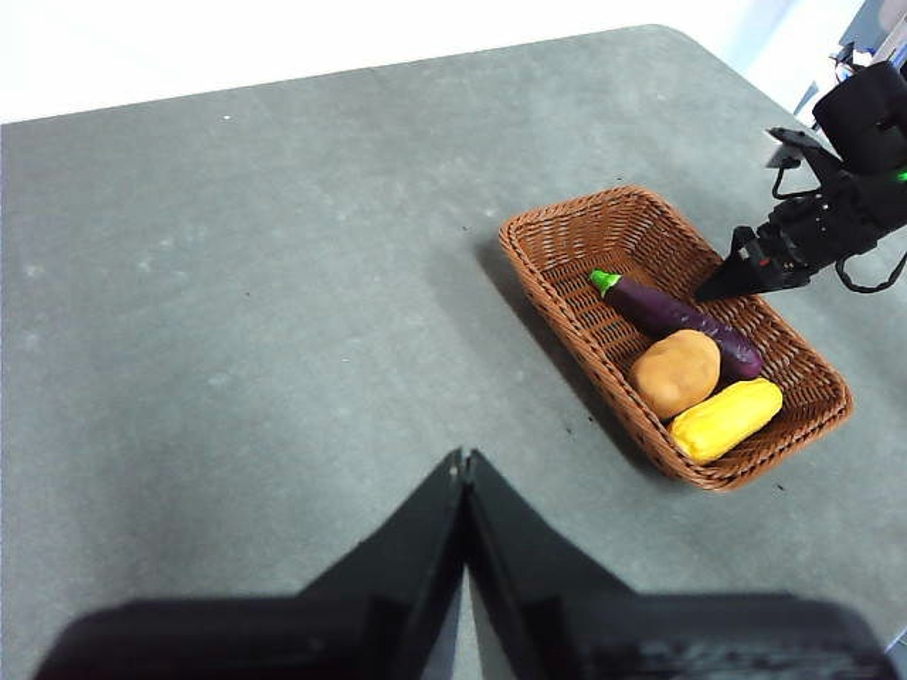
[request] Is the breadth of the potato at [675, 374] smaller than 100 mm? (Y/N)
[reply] Y
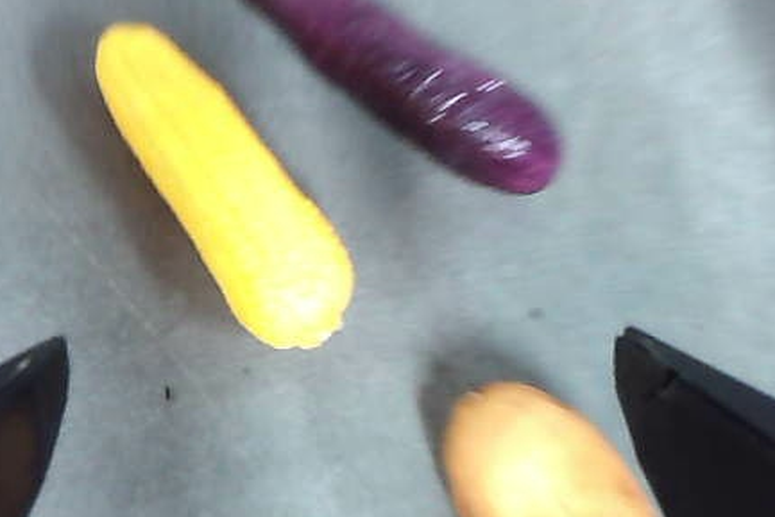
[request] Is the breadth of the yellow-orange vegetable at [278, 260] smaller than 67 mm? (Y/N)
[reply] Y
